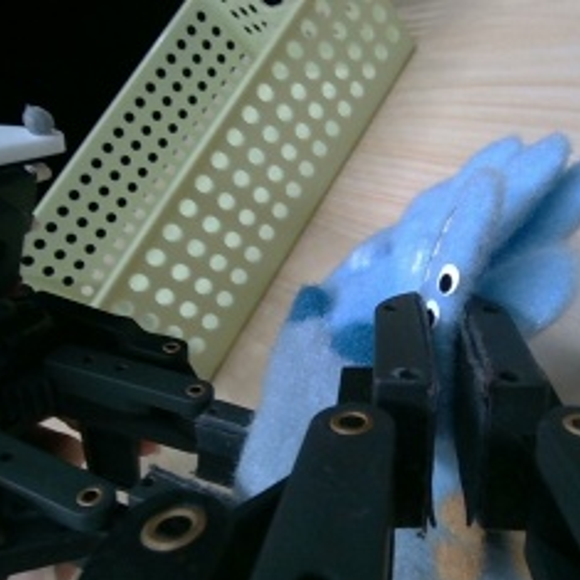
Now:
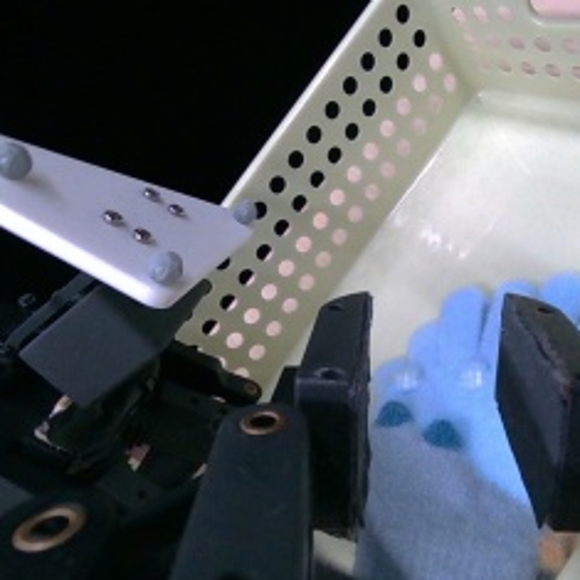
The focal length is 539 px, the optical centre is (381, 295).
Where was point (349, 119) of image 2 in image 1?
[173, 79]
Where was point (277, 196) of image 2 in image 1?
[129, 124]
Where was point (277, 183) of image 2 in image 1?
[130, 118]
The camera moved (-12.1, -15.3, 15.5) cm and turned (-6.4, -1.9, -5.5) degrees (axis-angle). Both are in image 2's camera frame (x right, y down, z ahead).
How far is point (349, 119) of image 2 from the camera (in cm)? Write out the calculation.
Same point in image 1: (173, 79)
Lens distortion: small
With the camera's turn undone = (173, 79) rotated by (6.4, 1.9, 5.5) degrees = (208, -11)
Parallax in x = 208 − 349 = -141 px
Pixels from centre = 208 − 381 = -173 px
Depth = (focal length × move right − pixels from centre × move ahead) ÷ parallax = (539 × (-12.1) − (-173) × 15.5) ÷ (-141) = (-6521.9 − (-2681.5)) ÷ (-141) = -3840.4 ÷ (-141) = 27.2 cm
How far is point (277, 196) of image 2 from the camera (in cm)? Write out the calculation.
Same point in image 1: (129, 124)
Lens distortion: small
With the camera's turn undone = (129, 124) rotated by (6.4, 1.9, 5.5) degrees = (160, 34)
Parallax in y = 34 − 196 = -162 px
Pixels from centre = 34 − 295 = -261 px
Depth = (focal length × move down − pixels from centre × move ahead) ÷ parallax = (539 × (-15.3) − (-261) × 15.5) ÷ (-162) = (-8246.7 − (-4045.5)) ÷ (-162) = -4201.2 ÷ (-162) = 25.9 cm
